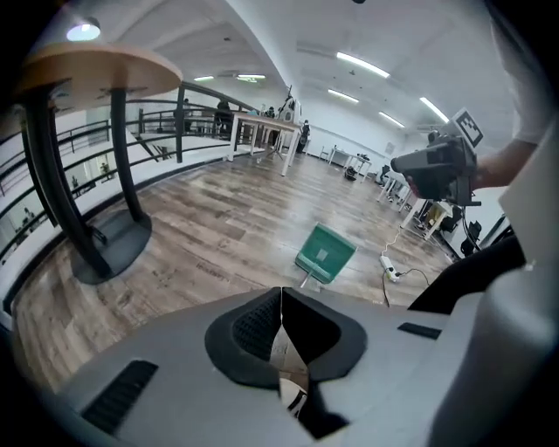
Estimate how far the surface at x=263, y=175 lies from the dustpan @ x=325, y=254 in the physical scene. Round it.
~56 in

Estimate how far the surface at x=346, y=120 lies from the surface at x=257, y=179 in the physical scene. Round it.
~246 in

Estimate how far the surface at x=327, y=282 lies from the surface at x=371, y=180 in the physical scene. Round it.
~277 in

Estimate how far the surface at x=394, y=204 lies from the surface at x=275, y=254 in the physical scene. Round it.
~166 in

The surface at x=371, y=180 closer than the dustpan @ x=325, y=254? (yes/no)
no

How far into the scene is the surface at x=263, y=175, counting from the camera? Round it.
~68 in

